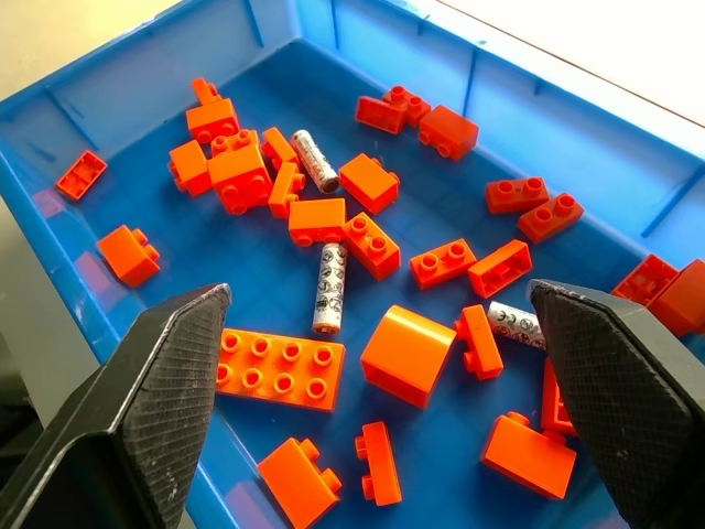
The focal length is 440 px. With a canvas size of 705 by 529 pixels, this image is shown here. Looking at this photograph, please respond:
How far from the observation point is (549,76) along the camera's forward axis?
0.206 metres

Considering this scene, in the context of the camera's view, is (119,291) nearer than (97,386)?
No

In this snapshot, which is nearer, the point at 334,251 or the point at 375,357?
the point at 375,357

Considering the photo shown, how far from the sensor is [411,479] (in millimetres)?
175

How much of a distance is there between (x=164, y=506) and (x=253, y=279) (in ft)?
0.577

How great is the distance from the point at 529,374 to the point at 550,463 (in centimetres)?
3.8

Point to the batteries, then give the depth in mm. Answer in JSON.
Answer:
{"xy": [329, 289], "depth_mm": 212}

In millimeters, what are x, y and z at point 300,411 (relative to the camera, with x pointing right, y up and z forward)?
(-21, -67, 196)

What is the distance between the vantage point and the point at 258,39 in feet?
1.048

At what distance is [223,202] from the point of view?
25.0cm

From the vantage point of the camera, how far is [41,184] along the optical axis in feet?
0.861

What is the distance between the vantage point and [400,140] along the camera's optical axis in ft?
0.890

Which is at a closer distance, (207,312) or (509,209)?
(207,312)

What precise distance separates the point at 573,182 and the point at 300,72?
0.662ft

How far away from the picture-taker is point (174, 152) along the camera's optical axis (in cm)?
26.9

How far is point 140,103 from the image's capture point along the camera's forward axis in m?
0.289

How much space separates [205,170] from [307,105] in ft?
0.288

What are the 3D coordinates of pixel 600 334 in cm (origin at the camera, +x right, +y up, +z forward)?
(4.3, -1.2, 7.4)
